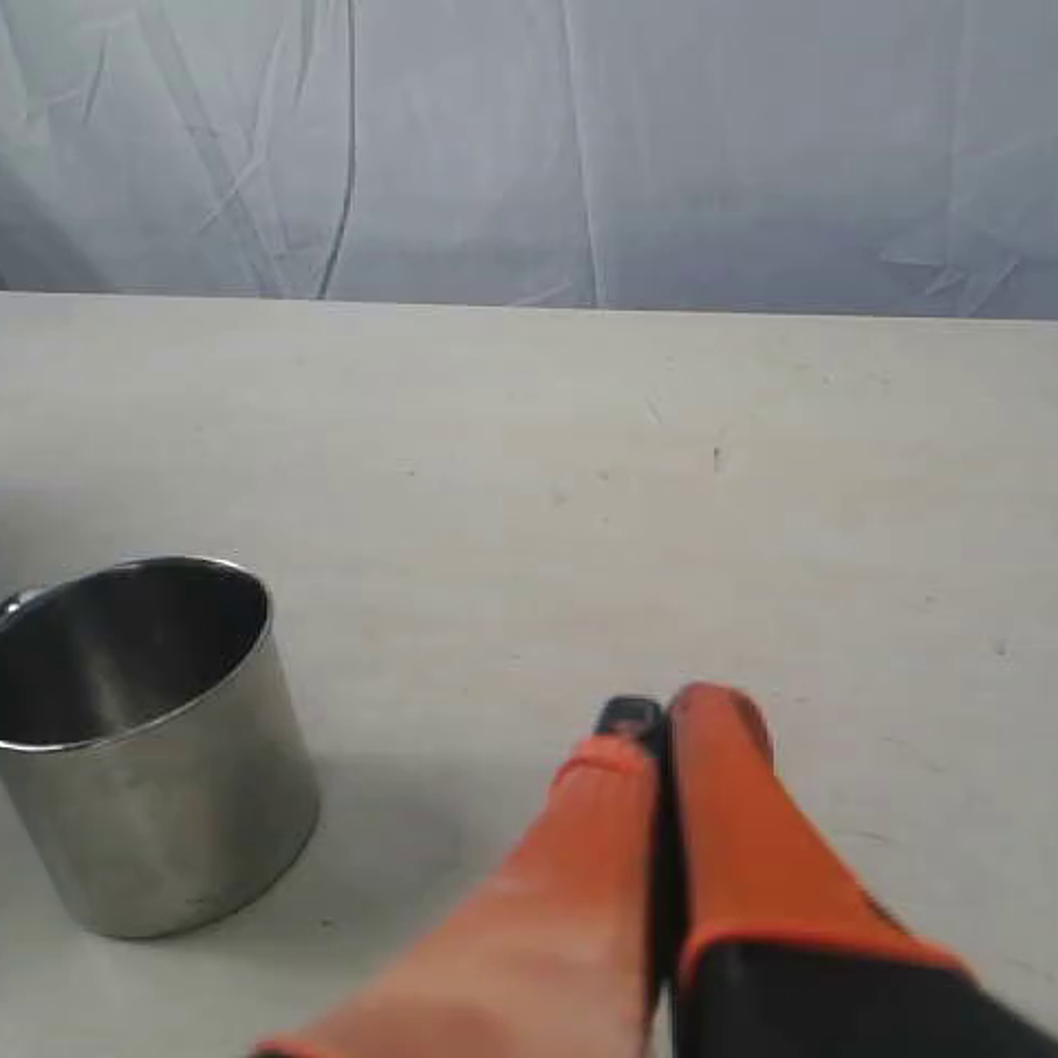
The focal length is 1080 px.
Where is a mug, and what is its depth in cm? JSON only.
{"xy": [139, 739], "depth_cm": 27.8}
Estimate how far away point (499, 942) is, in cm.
7.0
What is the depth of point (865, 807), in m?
0.345
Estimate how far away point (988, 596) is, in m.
0.430
